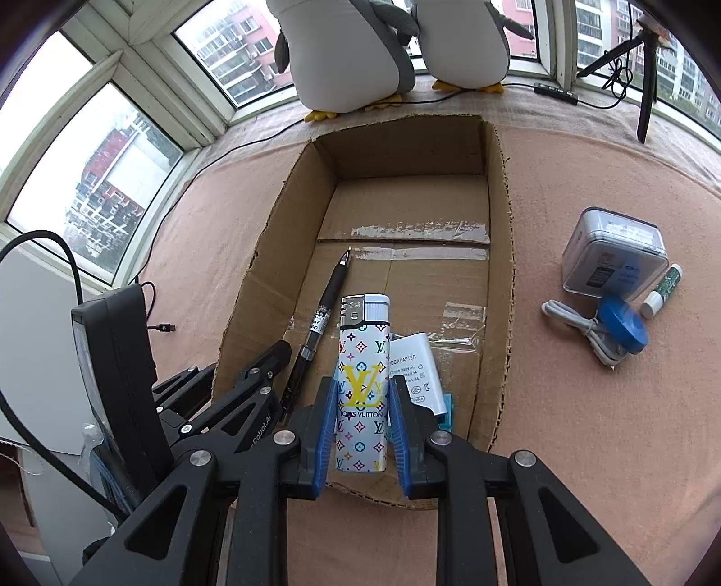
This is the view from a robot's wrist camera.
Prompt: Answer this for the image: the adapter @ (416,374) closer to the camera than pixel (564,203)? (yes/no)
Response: Yes

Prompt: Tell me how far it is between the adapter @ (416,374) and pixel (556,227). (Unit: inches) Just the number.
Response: 7

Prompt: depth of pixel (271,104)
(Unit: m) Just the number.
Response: 0.43

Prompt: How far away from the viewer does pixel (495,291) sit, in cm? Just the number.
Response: 16

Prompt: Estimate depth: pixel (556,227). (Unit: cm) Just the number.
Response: 18

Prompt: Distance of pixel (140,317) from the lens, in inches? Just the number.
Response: 3

